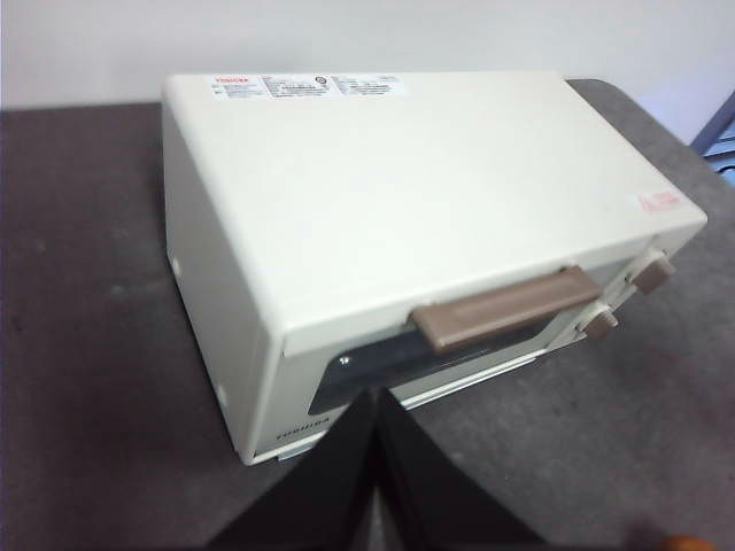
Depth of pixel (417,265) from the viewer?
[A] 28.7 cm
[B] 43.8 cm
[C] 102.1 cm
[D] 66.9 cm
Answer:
[A]
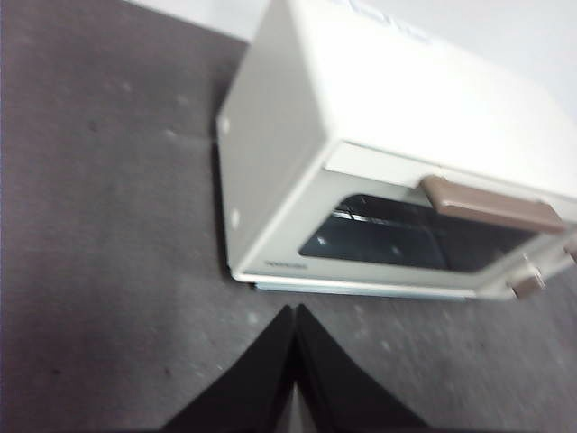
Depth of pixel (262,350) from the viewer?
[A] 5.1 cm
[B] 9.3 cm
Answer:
[B]
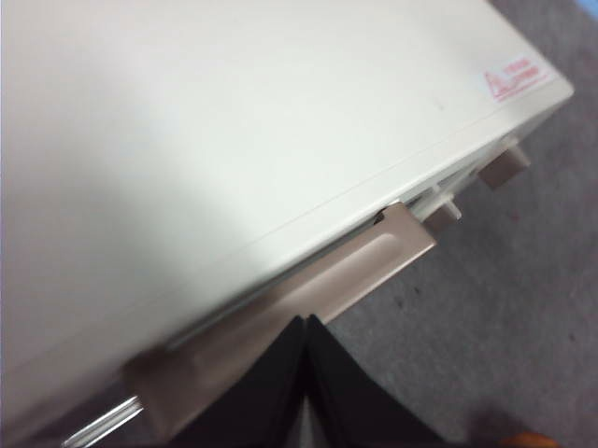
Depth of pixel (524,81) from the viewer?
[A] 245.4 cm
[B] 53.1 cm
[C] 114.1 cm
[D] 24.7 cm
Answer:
[D]
